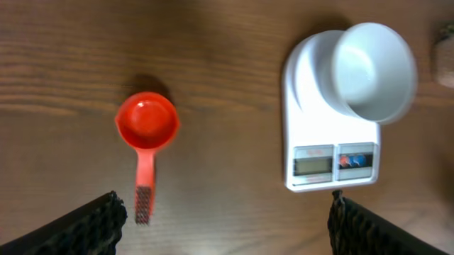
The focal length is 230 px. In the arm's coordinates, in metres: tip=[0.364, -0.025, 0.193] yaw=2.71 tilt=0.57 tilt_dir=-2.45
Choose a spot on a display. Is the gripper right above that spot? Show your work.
Display: pixel (314, 166)
Where the gripper would land: (184, 162)
Offset right in the picture ≈ 0.178 m
Offset up in the picture ≈ -0.006 m
Picture right, in the arm's axes = (cos(yaw), sin(yaw)) = (cos(2.71), sin(2.71)) = (-0.908, 0.418)
Picture up, in the arm's axes = (-sin(yaw), cos(yaw)) = (-0.418, -0.908)
Move = offset right * picture right + offset up * picture up = 0.178 * (-0.908, 0.418) + (-0.006) * (-0.418, -0.908) = (-0.159, 0.080) m
New position = tip + move = (0.364, -0.025) + (-0.159, 0.080) = (0.205, 0.055) m
Distance to move = sqrt((-0.159)^2 + 0.080^2) = 0.178 m
Lined up (within 0.02 m)? 0.178 >= 0.02, so no
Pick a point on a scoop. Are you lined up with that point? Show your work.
Scoop: pixel (147, 121)
Where the gripper would land: (184, 162)
Offset right in the picture ≈ -0.046 m
Offset up in the picture ≈ 0.049 m
Picture right, in the arm's axes = (cos(yaw), sin(yaw)) = (cos(2.71), sin(2.71)) = (-0.908, 0.418)
Picture up, in the arm's axes = (-sin(yaw), cos(yaw)) = (-0.418, -0.908)
Move = offset right * picture right + offset up * picture up = -0.046 * (-0.908, 0.418) + 0.049 * (-0.418, -0.908) = (0.021, -0.064) m
New position = tip + move = (0.364, -0.025) + (0.021, -0.064) = (0.385, -0.089) m
Distance to move = sqrt(0.021^2 + (-0.064)^2) = 0.067 m
Lined up (within 0.02 m)? 0.067 >= 0.02, so no
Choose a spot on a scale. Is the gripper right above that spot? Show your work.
Scale: pixel (331, 144)
Where the gripper would land: (184, 162)
Offset right in the picture ≈ 0.202 m
Offset up in the picture ≈ 0.025 m
Picture right, in the arm's axes = (cos(yaw), sin(yaw)) = (cos(2.71), sin(2.71)) = (-0.908, 0.418)
Picture up, in the arm's axes = (-sin(yaw), cos(yaw)) = (-0.418, -0.908)
Move = offset right * picture right + offset up * picture up = 0.202 * (-0.908, 0.418) + 0.025 * (-0.418, -0.908) = (-0.194, 0.062) m
New position = tip + move = (0.364, -0.025) + (-0.194, 0.062) = (0.170, 0.037) m
Distance to move = sqrt((-0.194)^2 + 0.062^2) = 0.204 m
Lined up (within 0.02 m)? 0.204 >= 0.02, so no
